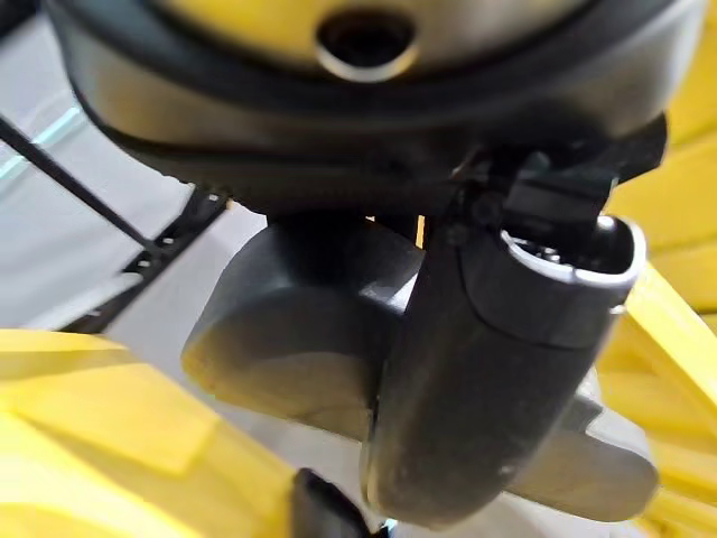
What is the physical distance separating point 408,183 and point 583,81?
29 millimetres

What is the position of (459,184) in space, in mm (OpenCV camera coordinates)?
(16, -18, 63)

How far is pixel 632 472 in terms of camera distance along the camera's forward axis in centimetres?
11.5

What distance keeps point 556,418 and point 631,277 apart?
32 millimetres

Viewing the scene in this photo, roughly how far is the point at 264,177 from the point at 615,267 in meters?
0.07

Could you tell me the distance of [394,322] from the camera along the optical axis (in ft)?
0.28

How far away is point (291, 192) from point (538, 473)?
4.47 inches

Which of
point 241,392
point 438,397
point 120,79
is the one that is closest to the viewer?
point 120,79

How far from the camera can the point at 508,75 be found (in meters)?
0.05

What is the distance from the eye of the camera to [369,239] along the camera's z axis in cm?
9.3

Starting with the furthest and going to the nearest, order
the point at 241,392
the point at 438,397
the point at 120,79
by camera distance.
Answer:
the point at 241,392 > the point at 438,397 > the point at 120,79

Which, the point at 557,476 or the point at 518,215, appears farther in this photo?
the point at 557,476

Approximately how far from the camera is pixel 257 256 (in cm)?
9.4

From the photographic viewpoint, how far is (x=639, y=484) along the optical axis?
118 mm

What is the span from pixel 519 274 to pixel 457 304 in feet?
0.04

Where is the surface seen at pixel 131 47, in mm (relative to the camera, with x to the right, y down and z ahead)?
(-35, -35, 49)

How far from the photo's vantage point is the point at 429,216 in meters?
0.08

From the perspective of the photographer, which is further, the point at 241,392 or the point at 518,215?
the point at 241,392

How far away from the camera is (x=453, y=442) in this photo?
7.8 centimetres

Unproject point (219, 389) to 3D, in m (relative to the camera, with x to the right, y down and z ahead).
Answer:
(-0.048, 0.033, 0.106)

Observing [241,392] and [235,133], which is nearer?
[235,133]

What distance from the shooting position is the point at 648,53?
0.05 metres

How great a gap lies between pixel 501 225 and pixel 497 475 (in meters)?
0.06
